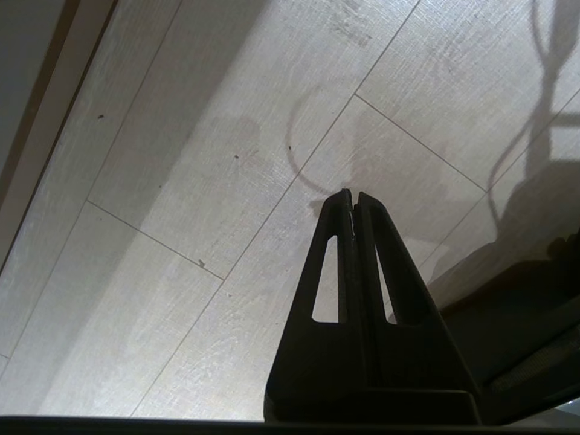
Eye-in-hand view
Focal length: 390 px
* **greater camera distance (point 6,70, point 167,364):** Point 167,364.
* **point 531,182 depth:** 44.1 cm.
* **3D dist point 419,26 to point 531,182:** 22.2 cm.
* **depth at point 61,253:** 53.3 cm.
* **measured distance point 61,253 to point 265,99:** 33.9 cm.
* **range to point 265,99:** 43.4 cm.
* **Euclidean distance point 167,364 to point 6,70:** 42.0 cm.
